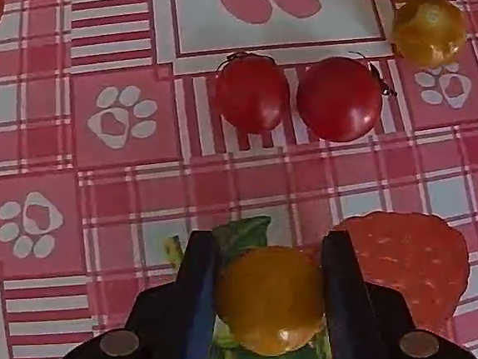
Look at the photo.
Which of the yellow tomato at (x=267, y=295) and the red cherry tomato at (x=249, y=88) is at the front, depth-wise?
the yellow tomato
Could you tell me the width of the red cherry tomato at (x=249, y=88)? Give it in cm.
1.9cm
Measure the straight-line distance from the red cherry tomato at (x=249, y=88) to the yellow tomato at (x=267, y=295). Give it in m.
0.052m
